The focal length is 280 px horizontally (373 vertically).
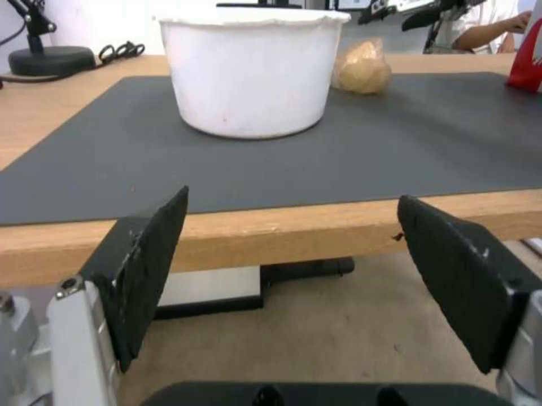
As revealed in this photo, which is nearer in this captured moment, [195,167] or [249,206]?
[249,206]

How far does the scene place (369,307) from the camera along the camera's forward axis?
1.158 m

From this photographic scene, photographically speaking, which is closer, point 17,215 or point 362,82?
point 17,215

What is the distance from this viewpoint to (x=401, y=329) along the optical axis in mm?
1086

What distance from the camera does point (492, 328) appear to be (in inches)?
3.09

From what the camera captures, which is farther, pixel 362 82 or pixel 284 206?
pixel 362 82

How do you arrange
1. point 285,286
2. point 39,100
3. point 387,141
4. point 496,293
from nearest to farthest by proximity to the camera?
point 496,293 → point 387,141 → point 39,100 → point 285,286

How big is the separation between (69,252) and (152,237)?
144 millimetres

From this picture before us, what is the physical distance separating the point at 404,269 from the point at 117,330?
144.6 centimetres

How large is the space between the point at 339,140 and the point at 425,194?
0.108 m

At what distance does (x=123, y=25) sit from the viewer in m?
0.716

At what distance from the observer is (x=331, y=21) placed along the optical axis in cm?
28.1

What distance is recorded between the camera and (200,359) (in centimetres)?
99.0

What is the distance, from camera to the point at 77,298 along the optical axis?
0.072 metres

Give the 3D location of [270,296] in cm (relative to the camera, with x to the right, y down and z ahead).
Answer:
(-0.2, 30.4, 119.1)

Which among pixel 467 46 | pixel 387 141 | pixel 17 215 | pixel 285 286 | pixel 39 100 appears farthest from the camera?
pixel 467 46

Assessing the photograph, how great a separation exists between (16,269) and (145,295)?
0.176 m

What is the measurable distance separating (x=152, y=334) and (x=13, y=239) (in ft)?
3.181

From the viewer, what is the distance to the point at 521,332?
0.240ft

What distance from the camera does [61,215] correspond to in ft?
0.683

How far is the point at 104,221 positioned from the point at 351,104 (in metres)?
0.347

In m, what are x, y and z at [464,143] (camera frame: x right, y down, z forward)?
(0.227, -0.053, 0.318)

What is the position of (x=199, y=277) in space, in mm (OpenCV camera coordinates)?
(-287, 223, 1106)
